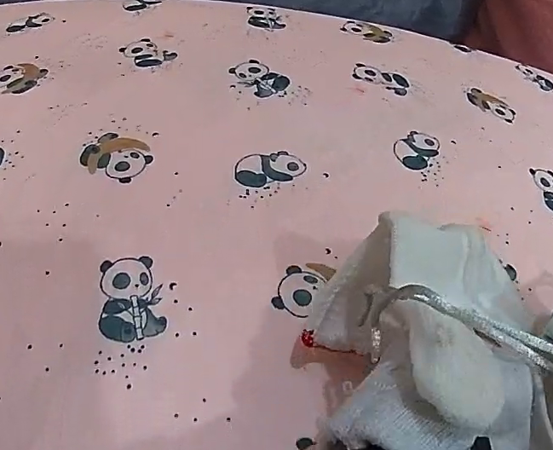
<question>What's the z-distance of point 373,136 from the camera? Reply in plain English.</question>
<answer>I'd estimate 0.258 m.</answer>
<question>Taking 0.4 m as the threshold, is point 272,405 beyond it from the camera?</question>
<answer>no</answer>
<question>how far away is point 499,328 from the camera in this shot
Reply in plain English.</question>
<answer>Estimated at 0.118 m.</answer>
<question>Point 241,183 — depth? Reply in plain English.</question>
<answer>Maybe 0.224 m.</answer>
